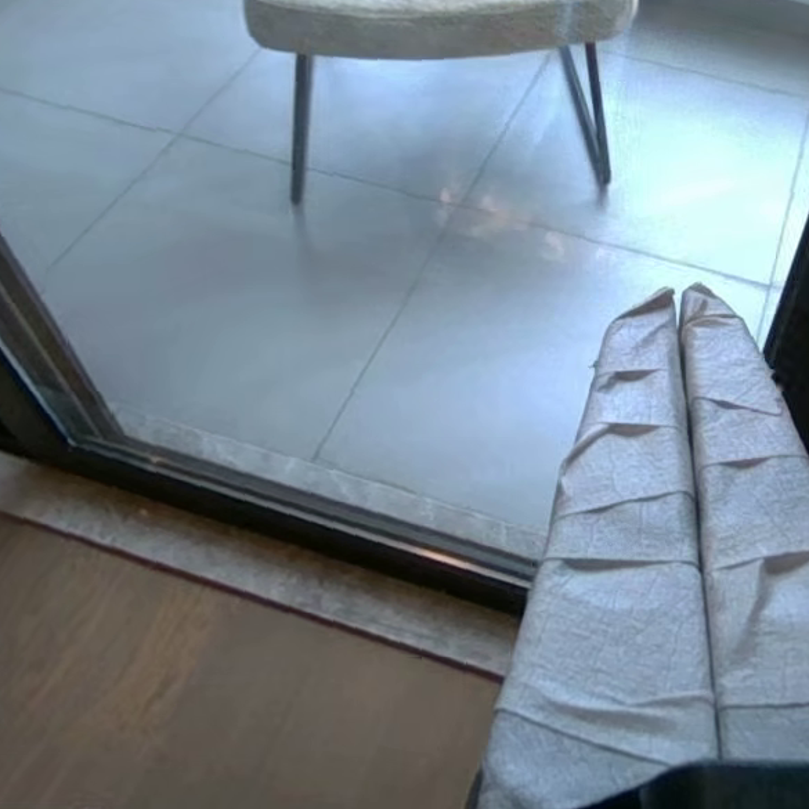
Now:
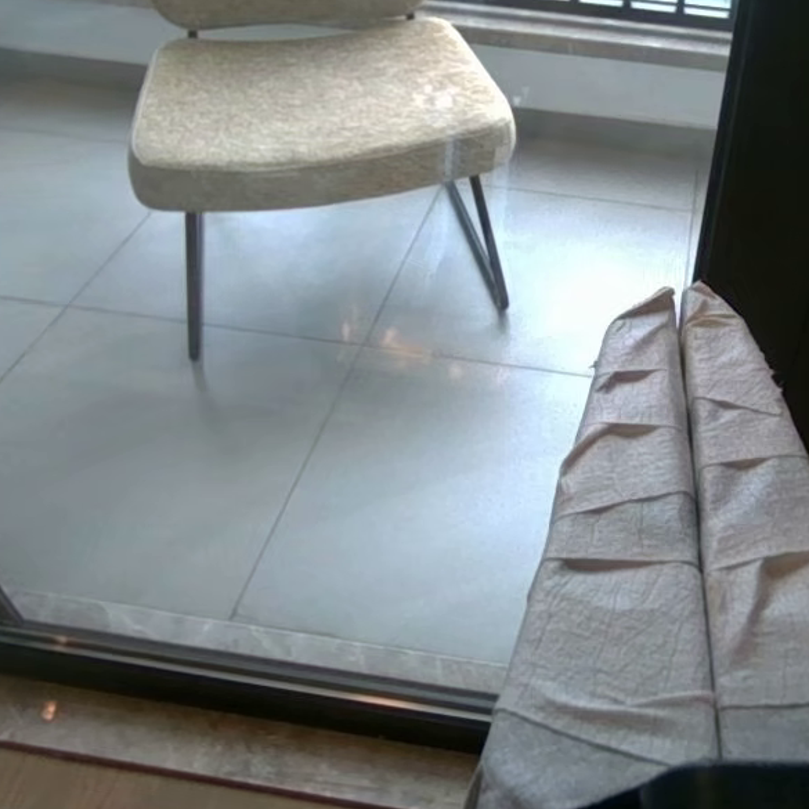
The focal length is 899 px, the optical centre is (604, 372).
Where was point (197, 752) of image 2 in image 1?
[274, 579]
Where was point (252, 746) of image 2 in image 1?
[325, 580]
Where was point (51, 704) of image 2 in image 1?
[149, 518]
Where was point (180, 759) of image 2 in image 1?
[259, 583]
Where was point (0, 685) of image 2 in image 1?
[103, 492]
